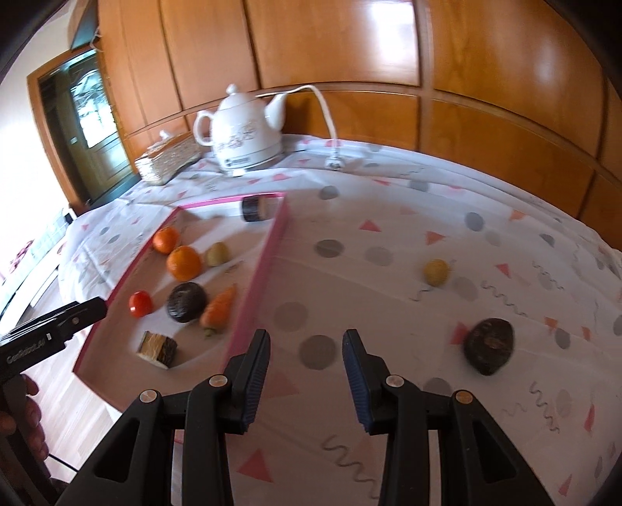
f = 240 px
- larger camera distance the spot at pixel (430, 231) or the spot at pixel (490, 285): The spot at pixel (430, 231)
- the spot at pixel (425, 201) depth from viewpoint: 299 mm
- range offset the spot at pixel (150, 203) behind the spot at pixel (228, 440): 320 mm
